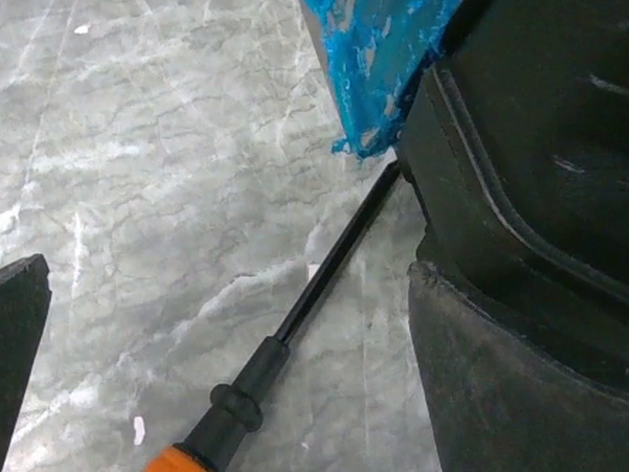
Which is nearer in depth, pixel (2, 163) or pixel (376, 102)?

Pixel (376, 102)

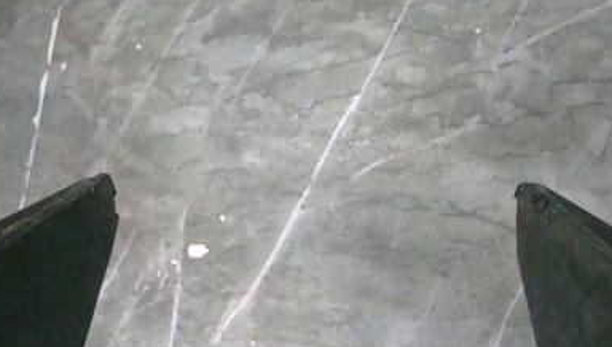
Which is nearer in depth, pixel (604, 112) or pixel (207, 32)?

Pixel (604, 112)

